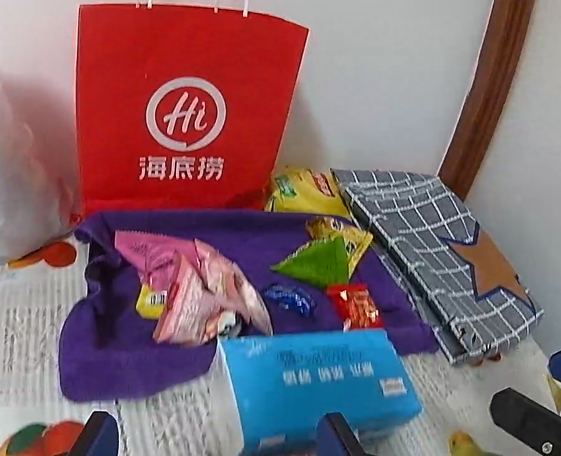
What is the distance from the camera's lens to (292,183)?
0.548 meters

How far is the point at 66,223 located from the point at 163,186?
125 mm

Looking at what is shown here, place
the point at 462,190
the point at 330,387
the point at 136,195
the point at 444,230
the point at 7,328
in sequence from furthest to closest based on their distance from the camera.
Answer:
1. the point at 462,190
2. the point at 444,230
3. the point at 136,195
4. the point at 7,328
5. the point at 330,387

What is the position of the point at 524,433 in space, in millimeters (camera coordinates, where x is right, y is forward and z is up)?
(113, 127, -79)

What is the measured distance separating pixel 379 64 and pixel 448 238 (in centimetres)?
30.2

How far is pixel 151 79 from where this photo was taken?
352 millimetres

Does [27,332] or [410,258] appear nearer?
[27,332]

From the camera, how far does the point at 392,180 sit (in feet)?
2.058

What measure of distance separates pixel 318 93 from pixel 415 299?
337 millimetres

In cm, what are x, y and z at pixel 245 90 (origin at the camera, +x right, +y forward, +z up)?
(-3.2, 39.6, 14.9)

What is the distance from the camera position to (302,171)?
59.0 cm

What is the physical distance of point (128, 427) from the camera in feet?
0.806

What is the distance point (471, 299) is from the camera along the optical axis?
19.15 inches

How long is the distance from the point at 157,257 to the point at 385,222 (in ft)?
0.997

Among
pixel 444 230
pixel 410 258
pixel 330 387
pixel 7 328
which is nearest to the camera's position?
pixel 330 387

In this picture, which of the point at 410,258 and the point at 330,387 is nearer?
the point at 330,387

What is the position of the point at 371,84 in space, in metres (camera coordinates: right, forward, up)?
(0.157, 0.607, 0.246)

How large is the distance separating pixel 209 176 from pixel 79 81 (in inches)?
7.25

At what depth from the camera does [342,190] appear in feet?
1.813

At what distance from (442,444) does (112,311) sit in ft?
1.132

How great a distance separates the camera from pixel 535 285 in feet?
2.028

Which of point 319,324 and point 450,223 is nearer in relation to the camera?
point 319,324

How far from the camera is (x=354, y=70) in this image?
0.580m
